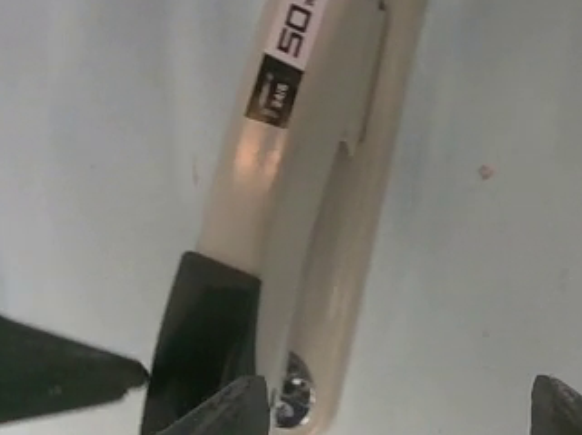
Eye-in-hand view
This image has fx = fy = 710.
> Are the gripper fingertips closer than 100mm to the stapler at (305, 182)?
Yes.
